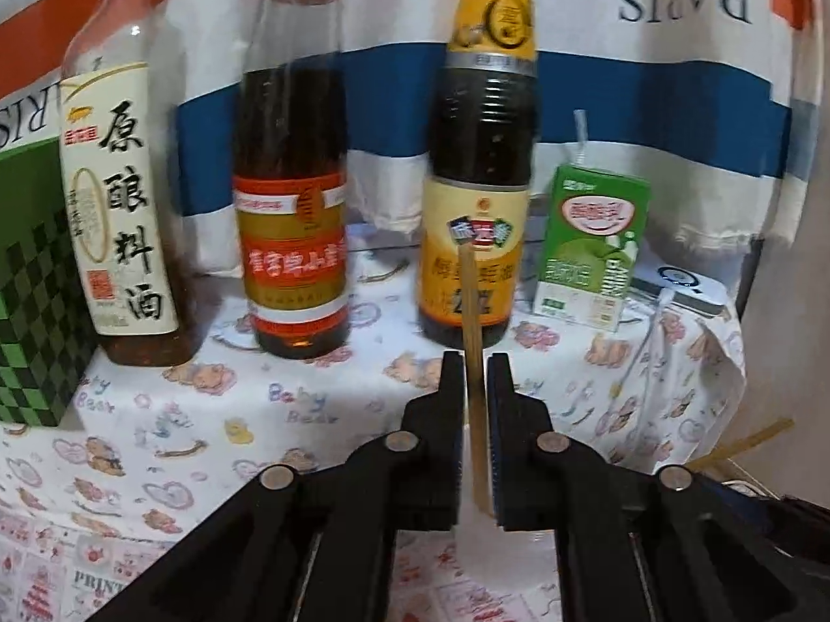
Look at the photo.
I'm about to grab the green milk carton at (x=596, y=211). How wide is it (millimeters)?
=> 63 millimeters
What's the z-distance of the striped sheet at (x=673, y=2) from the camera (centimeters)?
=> 20.9 centimeters
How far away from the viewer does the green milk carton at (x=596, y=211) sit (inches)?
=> 9.9 inches
